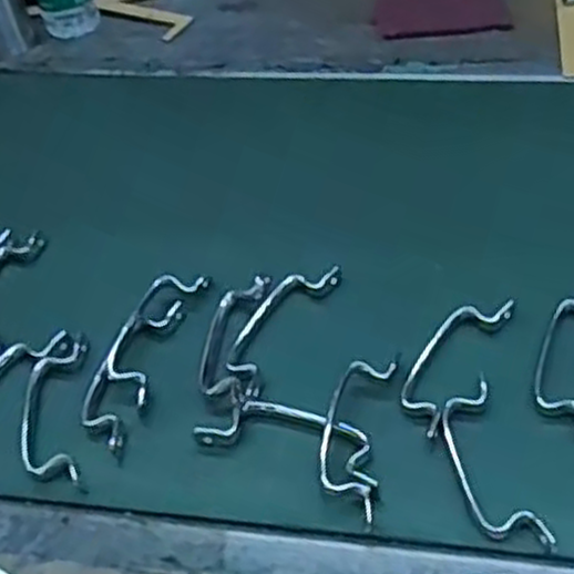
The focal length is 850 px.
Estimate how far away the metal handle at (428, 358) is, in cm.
60.2
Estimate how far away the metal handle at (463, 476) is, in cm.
53.6
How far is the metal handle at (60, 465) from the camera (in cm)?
59.1
